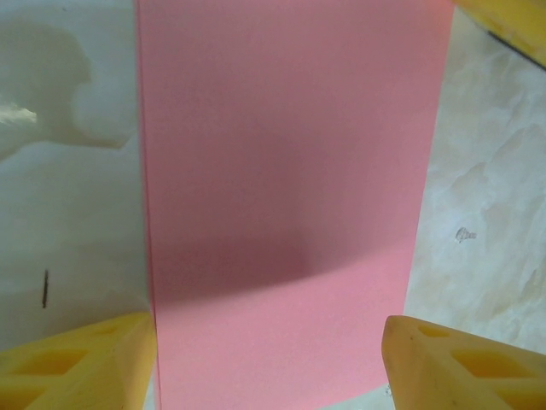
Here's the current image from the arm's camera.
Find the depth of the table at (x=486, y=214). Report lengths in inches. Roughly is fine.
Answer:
6in.
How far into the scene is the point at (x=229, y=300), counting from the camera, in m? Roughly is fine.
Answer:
0.10m.
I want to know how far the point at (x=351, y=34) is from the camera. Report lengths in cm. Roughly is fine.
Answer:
9cm.
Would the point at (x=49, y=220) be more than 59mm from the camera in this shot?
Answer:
Yes.
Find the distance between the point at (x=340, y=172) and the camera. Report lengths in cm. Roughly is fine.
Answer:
11cm.
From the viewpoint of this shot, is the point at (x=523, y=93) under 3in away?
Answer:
No.
